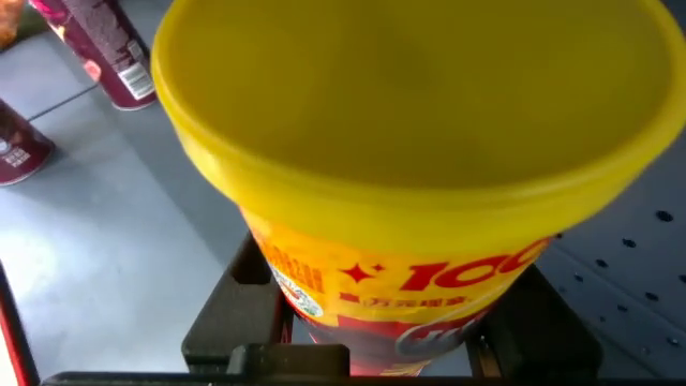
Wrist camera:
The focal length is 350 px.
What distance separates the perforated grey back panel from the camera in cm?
17.2
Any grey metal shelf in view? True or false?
true
